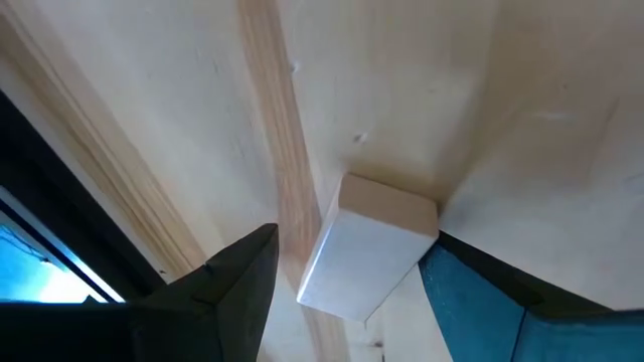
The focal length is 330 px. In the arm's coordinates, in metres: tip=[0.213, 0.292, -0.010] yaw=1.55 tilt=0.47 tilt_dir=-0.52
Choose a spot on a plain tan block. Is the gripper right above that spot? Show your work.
Plain tan block: at (374, 236)
Where the gripper would land: (354, 240)
Gap right in the image ≈ 0.007 m
Gap up in the image ≈ 0.020 m
Image right, in the arm's axes = (cos(yaw), sin(yaw)) = (cos(1.55), sin(1.55)) = (0.021, 1.000)
Image up, in the arm's axes = (-sin(yaw), cos(yaw)) = (-1.000, 0.021)
Move = gap right × image right + gap up × image up = 0.007 × (0.021, 1.000) + 0.020 × (-1.000, 0.021) = (-0.020, 0.007) m
Goal = tip + move = (0.213, 0.292) + (-0.020, 0.007) = (0.193, 0.299) m
Length of the move = √((-0.020)² + 0.007²) = 0.021 m
Lined up (within 0.02 m)? 0.021 ≥ 0.02, so no
